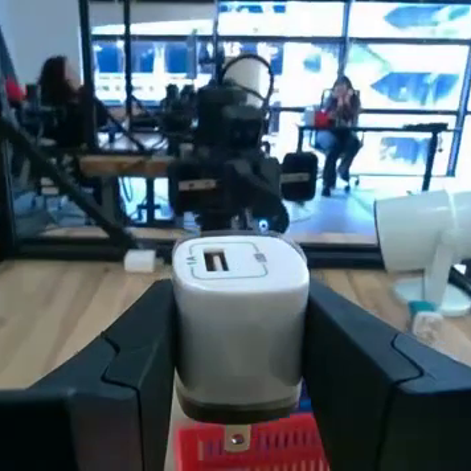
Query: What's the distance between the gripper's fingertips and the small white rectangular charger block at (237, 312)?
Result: 2.0 centimetres
